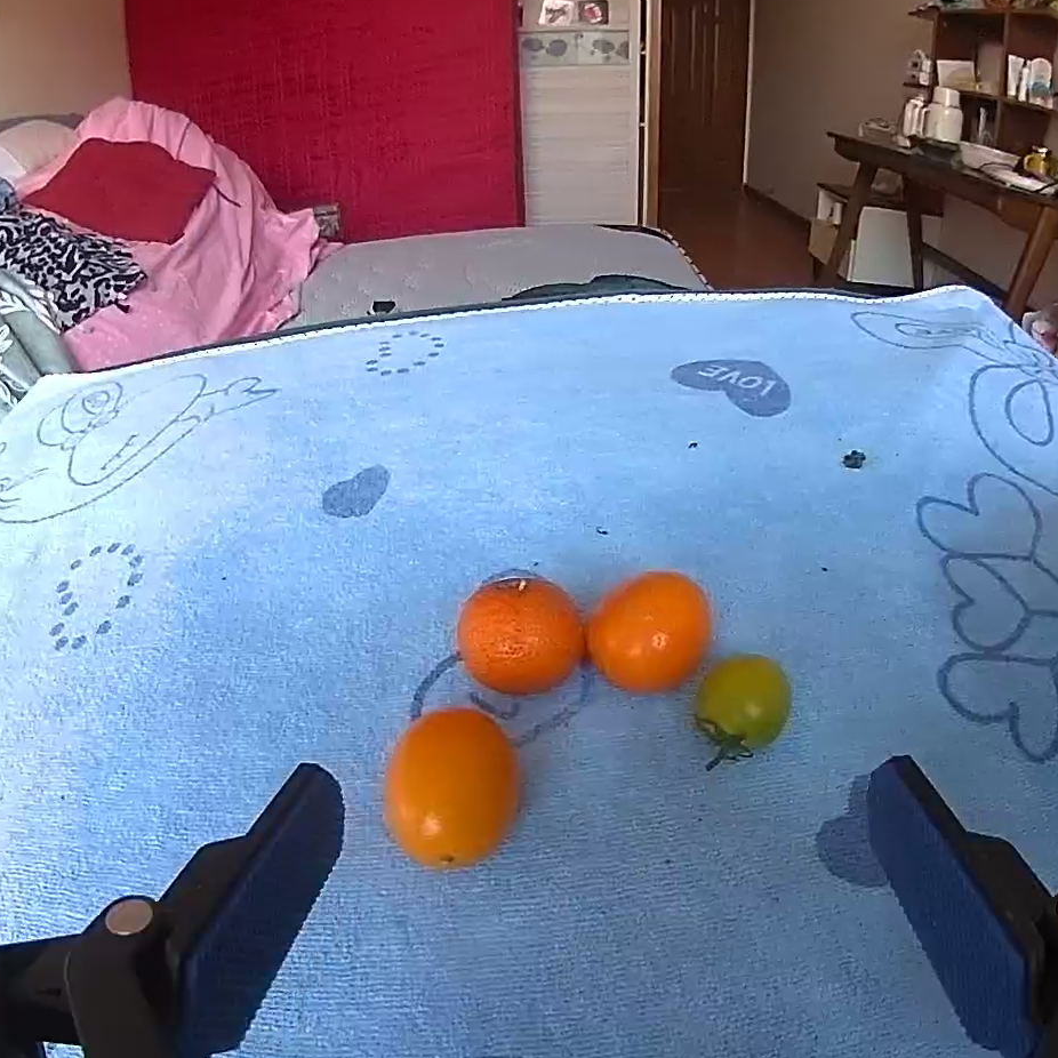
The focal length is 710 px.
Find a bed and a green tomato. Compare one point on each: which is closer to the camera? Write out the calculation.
Bed: at (459, 264), depth ≈ 174.2 cm
Green tomato: at (740, 702), depth ≈ 19.5 cm
Compare the depths: 19.5 < 174.2
Closer to the camera: green tomato
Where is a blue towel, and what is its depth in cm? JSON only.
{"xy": [384, 459], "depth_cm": 32.4}
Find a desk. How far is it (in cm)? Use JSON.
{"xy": [955, 174], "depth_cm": 152.0}
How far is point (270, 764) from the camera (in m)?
0.197
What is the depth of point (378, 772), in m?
0.198
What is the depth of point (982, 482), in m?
0.312
